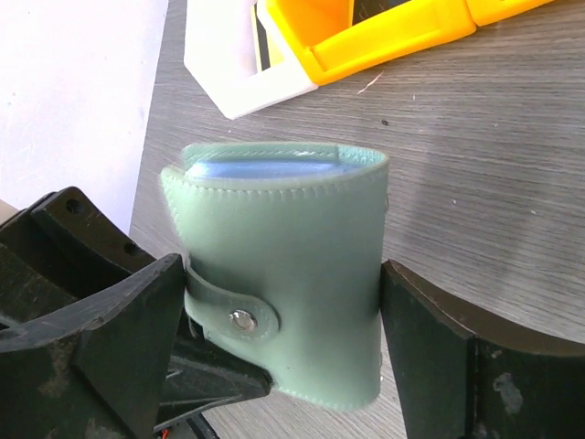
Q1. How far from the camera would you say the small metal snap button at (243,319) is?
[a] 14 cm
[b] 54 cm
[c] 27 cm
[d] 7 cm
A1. a

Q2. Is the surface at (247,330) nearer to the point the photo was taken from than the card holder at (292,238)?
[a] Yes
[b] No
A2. b

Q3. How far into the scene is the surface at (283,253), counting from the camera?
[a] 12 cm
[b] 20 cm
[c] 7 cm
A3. a

